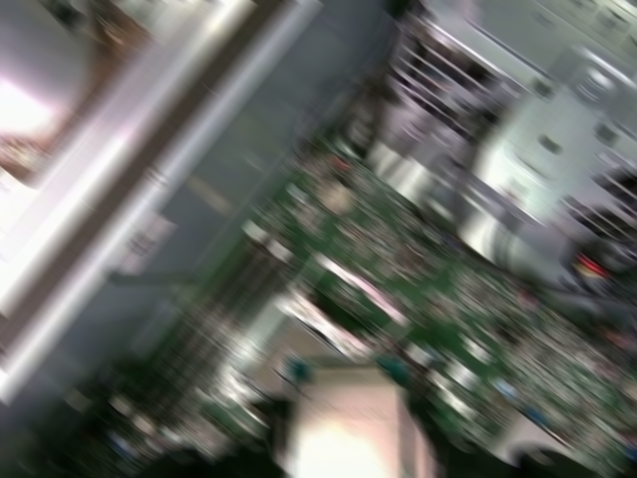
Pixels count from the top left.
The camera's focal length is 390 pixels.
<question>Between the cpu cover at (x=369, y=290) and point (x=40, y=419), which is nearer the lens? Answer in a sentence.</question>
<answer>Between point (x=40, y=419) and the cpu cover at (x=369, y=290), the one that comes first in depth is point (x=40, y=419).</answer>
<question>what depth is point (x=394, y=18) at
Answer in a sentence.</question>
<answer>Looking through the camera, point (x=394, y=18) is about 26.6 centimetres away.</answer>
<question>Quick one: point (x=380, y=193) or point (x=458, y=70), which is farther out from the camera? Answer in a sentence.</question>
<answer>Comparing how far point (x=458, y=70) and point (x=380, y=193) are from the camera, the farther is point (x=380, y=193).</answer>
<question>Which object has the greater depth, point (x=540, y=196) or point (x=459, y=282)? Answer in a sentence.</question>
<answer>Between point (x=540, y=196) and point (x=459, y=282), the one lying at greater depth is point (x=459, y=282).</answer>
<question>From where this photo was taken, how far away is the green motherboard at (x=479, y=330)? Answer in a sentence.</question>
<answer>From the lens, the green motherboard at (x=479, y=330) is about 27.3 centimetres away.</answer>
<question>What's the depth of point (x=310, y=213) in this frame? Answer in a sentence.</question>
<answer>The distance from the camera to point (x=310, y=213) is 28.3 centimetres.</answer>
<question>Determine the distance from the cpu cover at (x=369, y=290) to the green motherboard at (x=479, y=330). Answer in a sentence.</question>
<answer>The distance from the cpu cover at (x=369, y=290) to the green motherboard at (x=479, y=330) is 8.1 centimetres.</answer>
